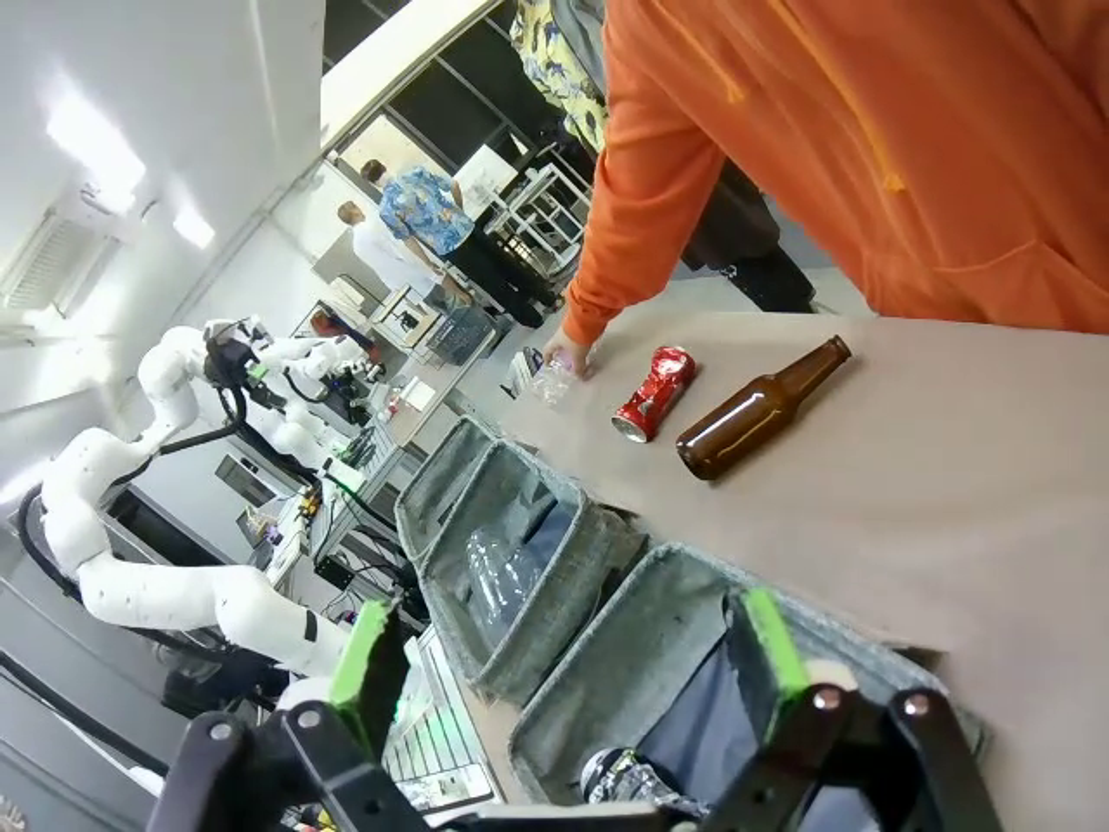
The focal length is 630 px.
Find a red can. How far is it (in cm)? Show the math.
Pixel: (654, 392)
Endpoints: (627, 435), (684, 350)
Apparent span = sqrt((684 - 627)**2 + (435 - 350)**2) = 102 px
Physical span ~ 12.7 cm
Distance = focal length * physical span / apparent span = 630 * 12.7 / 102 = 78.4 cm
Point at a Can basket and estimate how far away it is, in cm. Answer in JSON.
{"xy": [693, 581], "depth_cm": 47.8}
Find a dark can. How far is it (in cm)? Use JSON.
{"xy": [633, 782], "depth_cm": 38.2}
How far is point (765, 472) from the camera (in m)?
0.565
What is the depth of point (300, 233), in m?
5.152
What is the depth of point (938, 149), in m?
0.353
